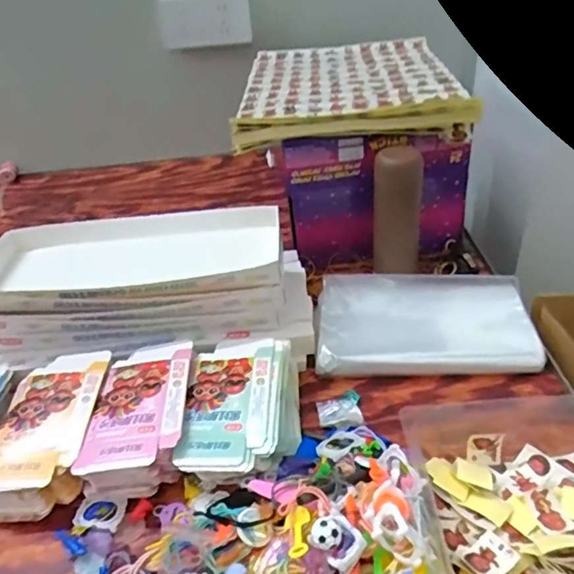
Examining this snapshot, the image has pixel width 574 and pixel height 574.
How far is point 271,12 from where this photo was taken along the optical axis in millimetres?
1060

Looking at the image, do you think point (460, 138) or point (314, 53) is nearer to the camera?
point (460, 138)

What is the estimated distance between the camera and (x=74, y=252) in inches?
26.62

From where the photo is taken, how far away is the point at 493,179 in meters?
1.090

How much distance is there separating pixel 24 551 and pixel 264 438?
232 millimetres

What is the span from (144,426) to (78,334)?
0.530 feet

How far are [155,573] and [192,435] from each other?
11.4 cm

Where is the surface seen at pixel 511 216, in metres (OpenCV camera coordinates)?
(0.431, -0.136, 1.016)

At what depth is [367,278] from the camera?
693mm

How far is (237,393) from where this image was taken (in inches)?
20.48

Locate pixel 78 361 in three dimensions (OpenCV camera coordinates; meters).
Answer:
(-0.222, 0.079, 0.565)

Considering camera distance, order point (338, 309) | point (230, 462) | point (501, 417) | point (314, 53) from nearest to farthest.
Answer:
point (230, 462) → point (501, 417) → point (338, 309) → point (314, 53)

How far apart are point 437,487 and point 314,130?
1.407 feet

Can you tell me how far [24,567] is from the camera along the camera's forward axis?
0.456 meters

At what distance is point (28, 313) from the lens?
0.569 meters

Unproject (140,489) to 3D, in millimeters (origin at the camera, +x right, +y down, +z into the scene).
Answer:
(-135, 187, 489)

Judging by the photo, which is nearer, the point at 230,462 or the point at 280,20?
the point at 230,462

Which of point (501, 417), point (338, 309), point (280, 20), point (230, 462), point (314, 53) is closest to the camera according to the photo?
point (230, 462)

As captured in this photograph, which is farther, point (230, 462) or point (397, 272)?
point (397, 272)

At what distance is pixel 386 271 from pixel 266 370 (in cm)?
24.7

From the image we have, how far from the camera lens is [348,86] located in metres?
0.780

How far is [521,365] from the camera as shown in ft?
1.907

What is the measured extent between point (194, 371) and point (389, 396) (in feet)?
0.695
